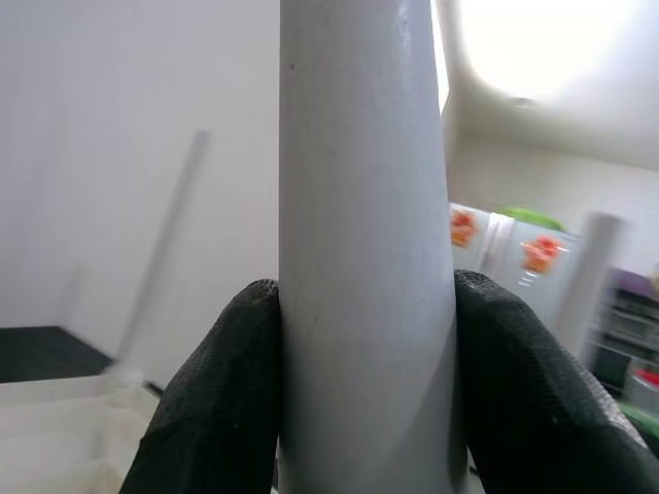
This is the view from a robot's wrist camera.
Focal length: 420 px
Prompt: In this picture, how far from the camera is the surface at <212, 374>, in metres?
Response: 0.063 m.

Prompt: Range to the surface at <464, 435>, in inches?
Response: 2.9 in.

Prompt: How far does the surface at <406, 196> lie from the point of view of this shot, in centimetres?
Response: 7.4 cm.

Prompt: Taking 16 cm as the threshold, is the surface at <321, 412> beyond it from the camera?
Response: No.

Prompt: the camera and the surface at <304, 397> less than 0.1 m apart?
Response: Yes.

